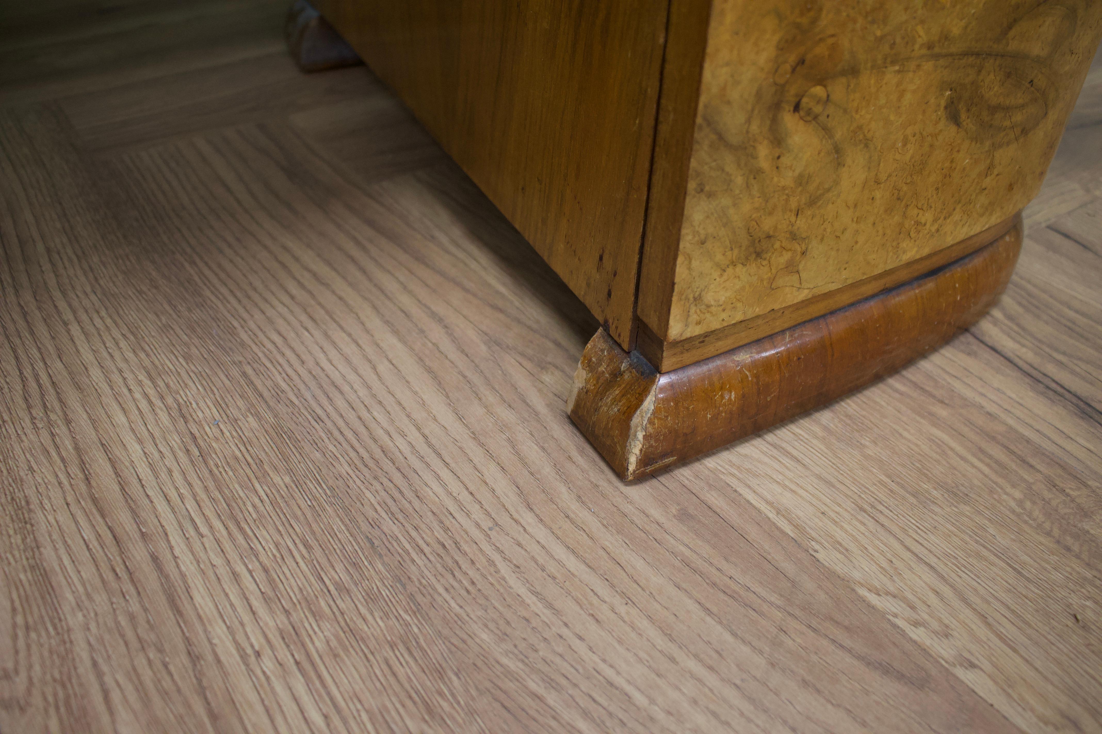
please estimate depth for the wooden foot at [775, 368]
Use metres. Digits only.

0.776

